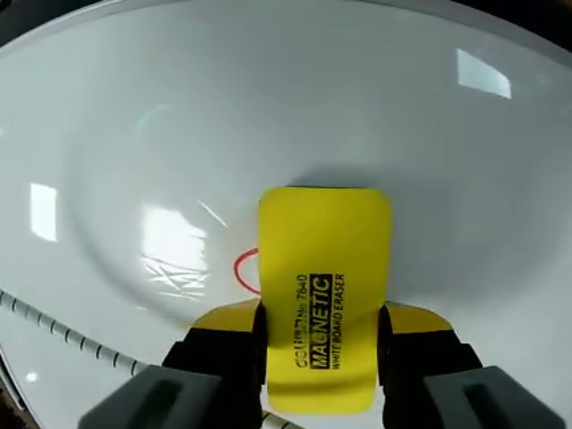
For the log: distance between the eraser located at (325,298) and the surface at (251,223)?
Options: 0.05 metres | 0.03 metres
0.05 metres
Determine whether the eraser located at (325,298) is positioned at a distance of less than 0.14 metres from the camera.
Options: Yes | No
Yes
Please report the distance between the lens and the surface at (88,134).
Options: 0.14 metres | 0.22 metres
0.14 metres
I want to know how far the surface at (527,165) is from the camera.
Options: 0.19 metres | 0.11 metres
0.11 metres
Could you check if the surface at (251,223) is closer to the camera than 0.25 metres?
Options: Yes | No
Yes
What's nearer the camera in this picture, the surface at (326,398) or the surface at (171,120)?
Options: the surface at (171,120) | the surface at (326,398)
the surface at (326,398)
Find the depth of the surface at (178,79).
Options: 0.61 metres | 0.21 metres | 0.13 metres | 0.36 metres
0.13 metres
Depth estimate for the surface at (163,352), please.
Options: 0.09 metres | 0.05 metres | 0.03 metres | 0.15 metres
0.15 metres
